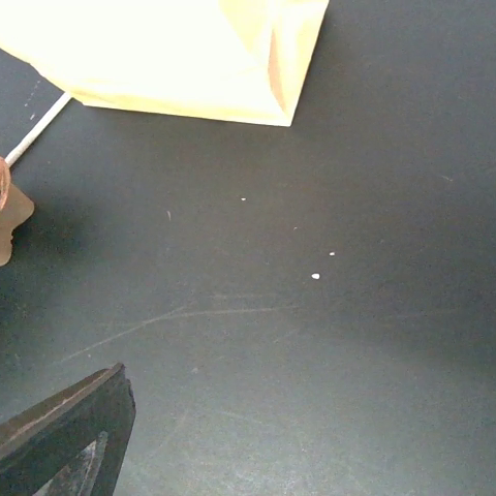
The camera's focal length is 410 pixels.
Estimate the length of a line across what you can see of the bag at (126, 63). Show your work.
Physical span ≈ 21.5 cm
Opposite edges: (28, 63), (309, 63)
Apparent span = 309 - 28 = 281 px
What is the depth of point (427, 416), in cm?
21.4
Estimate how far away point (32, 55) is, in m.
0.29
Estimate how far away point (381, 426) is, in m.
0.22
